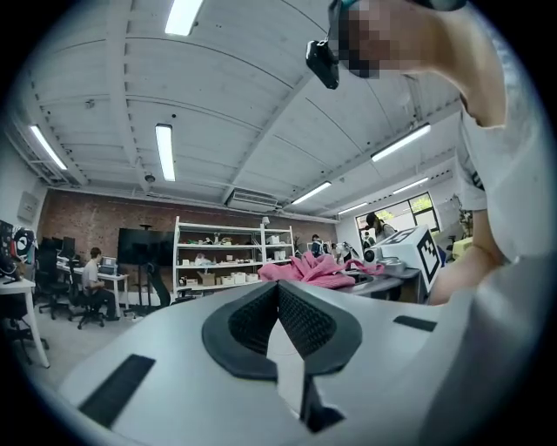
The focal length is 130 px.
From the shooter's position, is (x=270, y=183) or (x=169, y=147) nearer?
(x=169, y=147)

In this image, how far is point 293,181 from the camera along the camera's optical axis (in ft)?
10.907

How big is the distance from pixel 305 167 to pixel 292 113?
1.351 m

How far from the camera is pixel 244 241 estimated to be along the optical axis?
3.779m

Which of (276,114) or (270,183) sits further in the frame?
(270,183)

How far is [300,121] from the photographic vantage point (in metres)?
1.676

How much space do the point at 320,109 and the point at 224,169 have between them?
2.104 metres

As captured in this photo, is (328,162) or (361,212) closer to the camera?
(328,162)

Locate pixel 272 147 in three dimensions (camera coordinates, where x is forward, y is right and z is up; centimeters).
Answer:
(216.3, -8.4, 131.1)

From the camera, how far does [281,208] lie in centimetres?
441.8

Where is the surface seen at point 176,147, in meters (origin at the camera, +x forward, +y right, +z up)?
(1.760, -1.751, 1.271)

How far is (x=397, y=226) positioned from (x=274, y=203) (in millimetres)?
5362

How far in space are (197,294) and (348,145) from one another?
13.619 ft

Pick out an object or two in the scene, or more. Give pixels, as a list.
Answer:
- cloth (315, 267)

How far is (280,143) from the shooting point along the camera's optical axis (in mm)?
2079

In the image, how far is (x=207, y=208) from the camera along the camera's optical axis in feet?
11.395

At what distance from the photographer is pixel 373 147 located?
84.41 inches

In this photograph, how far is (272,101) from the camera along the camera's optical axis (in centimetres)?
134.3
